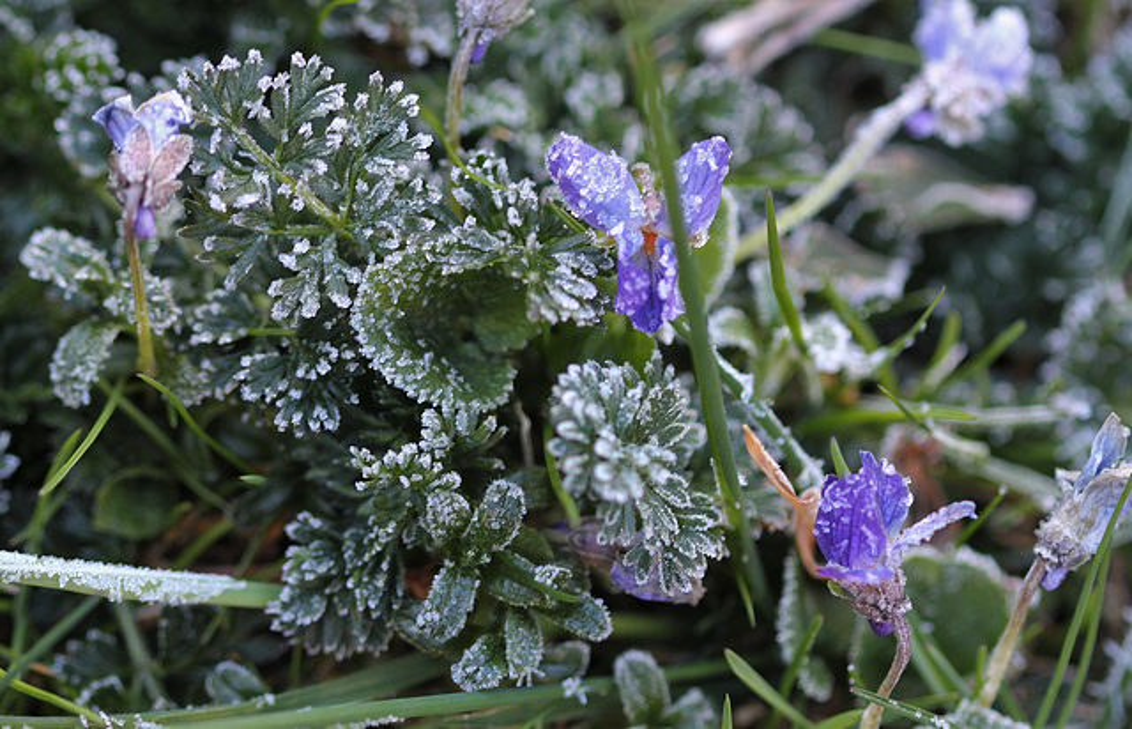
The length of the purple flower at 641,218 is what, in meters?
Looks like 0.019 meters.

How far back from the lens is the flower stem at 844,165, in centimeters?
Around 18.1 centimeters.

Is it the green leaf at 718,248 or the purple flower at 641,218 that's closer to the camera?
The purple flower is closest.

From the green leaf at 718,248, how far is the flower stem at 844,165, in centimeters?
roughly 2.7 centimeters

